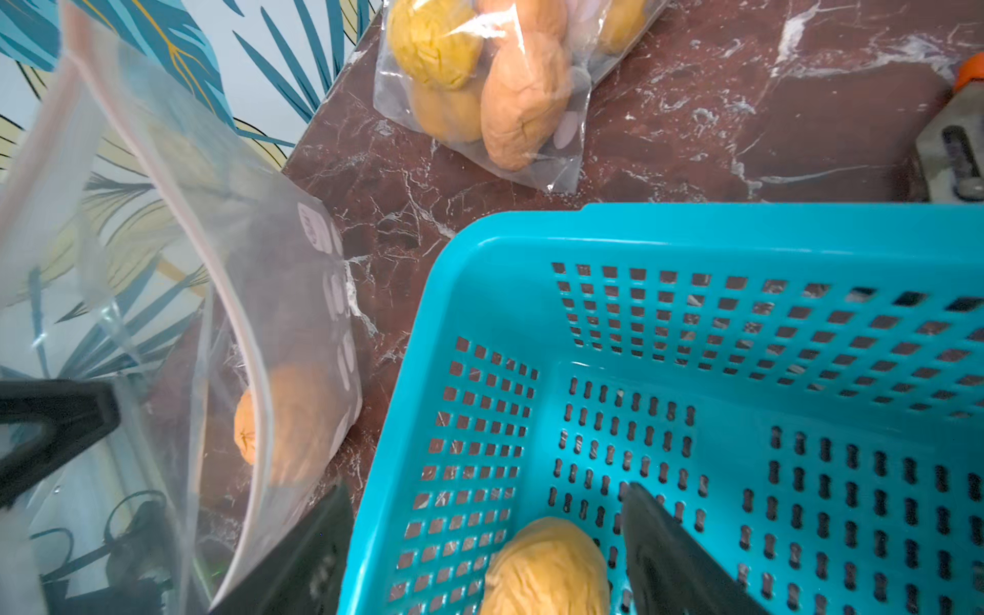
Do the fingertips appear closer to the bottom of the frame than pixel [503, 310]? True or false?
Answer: True
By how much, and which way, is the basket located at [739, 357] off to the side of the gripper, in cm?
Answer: 11.9 cm right
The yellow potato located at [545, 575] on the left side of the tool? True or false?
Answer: False
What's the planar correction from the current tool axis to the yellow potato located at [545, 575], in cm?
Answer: 2.6 cm right, 7.5 cm down
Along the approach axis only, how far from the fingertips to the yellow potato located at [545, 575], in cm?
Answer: 2.1 cm
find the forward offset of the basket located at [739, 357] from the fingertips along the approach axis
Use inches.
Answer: 2.8 in
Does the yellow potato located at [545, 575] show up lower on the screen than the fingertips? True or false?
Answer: True
